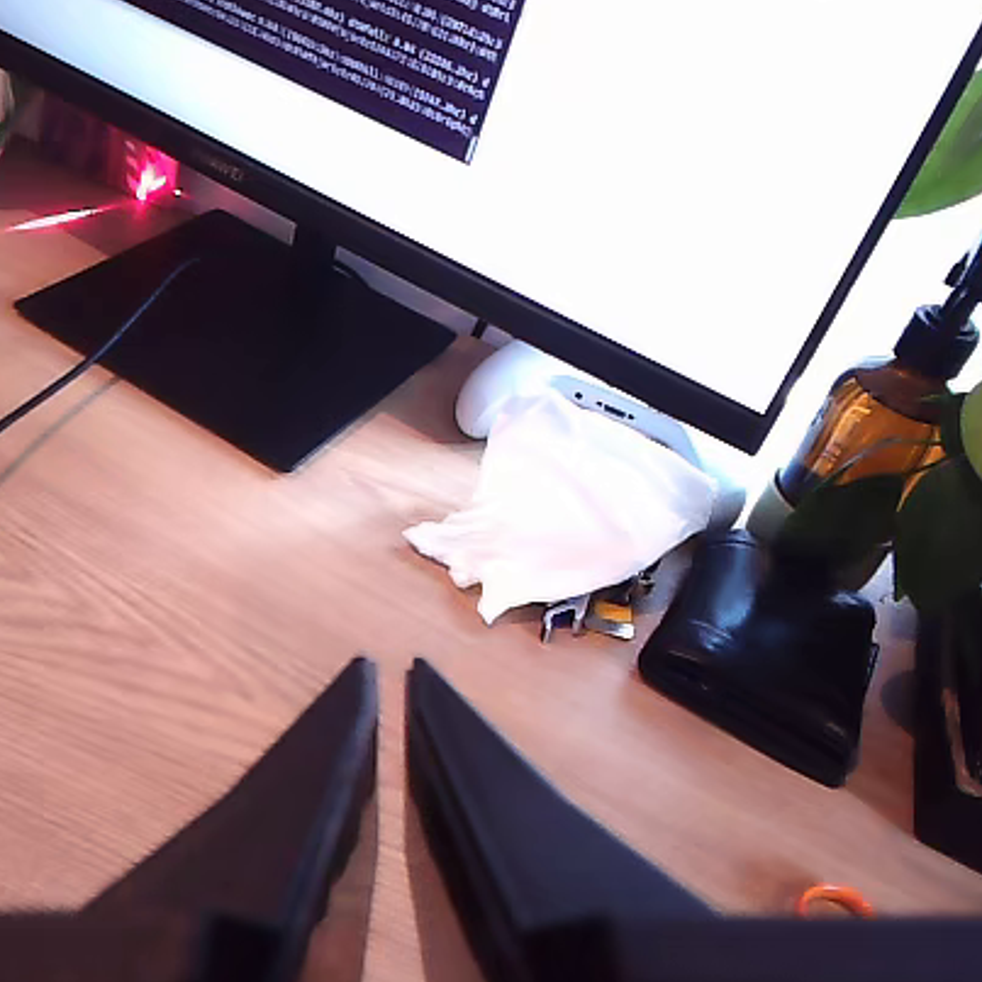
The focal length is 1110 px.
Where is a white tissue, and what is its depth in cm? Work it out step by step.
Location: (581, 503)
Opposite edges: (485, 619), (633, 430)
Size in pixels = √((633 − 485)² + (619 − 430)²) = 240 px
True size ≈ 11.1 cm
Distance = focal length × true size / size in pixels = 1110 × 11.1 / 240 = 51.3 cm
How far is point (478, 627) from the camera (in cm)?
49.1
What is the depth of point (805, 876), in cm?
42.9
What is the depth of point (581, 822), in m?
0.09
